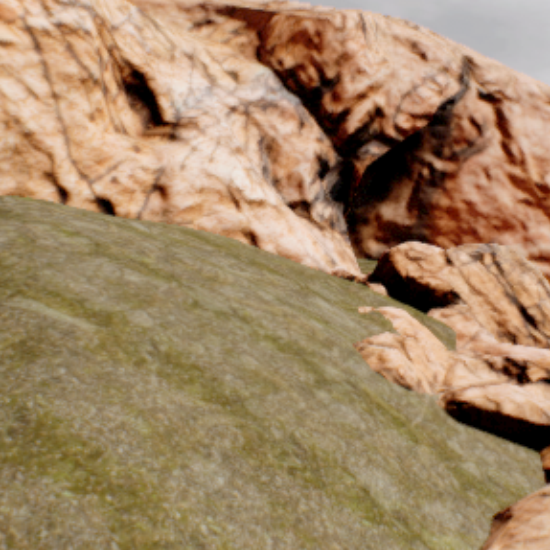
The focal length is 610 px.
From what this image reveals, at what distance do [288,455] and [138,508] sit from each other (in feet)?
9.39

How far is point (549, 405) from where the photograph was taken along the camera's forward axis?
15.3 m

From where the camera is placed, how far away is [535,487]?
12704 millimetres

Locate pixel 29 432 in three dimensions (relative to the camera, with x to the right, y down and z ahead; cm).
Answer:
(-337, 217, 951)

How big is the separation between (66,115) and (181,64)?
28.4 ft

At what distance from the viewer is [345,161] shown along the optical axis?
107ft

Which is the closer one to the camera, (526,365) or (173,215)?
(526,365)

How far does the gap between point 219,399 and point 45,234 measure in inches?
299

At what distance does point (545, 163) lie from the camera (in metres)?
36.7

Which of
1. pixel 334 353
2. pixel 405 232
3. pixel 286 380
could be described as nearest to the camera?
pixel 286 380

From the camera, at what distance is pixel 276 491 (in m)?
9.80

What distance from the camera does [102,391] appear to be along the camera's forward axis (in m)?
10.8

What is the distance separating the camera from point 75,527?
26.7ft

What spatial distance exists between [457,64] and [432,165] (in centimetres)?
688

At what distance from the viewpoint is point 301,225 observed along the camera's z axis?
29038 mm

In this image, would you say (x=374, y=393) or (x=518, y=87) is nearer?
(x=374, y=393)

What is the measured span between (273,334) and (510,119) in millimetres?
29036

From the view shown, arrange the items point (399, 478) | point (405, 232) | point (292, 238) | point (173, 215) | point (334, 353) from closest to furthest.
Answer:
point (399, 478) → point (334, 353) → point (173, 215) → point (292, 238) → point (405, 232)

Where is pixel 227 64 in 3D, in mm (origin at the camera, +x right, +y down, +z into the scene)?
(-2395, -11279, 32492)

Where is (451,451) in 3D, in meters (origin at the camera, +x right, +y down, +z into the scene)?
(3.80, 3.71, 12.93)

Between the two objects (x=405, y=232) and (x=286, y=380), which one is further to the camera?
(x=405, y=232)

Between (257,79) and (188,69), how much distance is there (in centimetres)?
421

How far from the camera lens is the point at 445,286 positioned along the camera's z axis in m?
23.0
